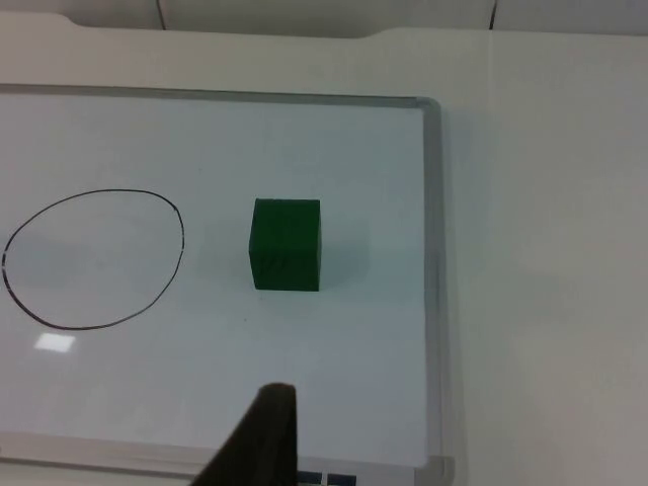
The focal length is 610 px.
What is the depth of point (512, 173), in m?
0.546
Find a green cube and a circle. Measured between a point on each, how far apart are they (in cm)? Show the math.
Green cube: at (287, 227), depth ≈ 44.0 cm
Circle: at (91, 262), depth ≈ 49.5 cm
Gap across the image ≈ 16.1 cm
Depth gap = 49.5 − 44.0 = 5.5 cm
Distance = √(gap across the image² + depth gap²) = √(16.1² + 5.5²) = 17.0 cm
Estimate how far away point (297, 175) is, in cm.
55.0
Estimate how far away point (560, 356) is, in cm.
42.8
